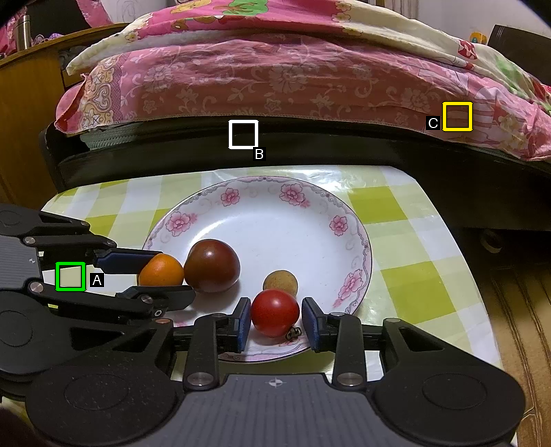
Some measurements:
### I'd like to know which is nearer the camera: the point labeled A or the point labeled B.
the point labeled A

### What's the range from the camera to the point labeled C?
around 9.8 inches

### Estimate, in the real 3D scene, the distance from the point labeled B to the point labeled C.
around 11.4 inches

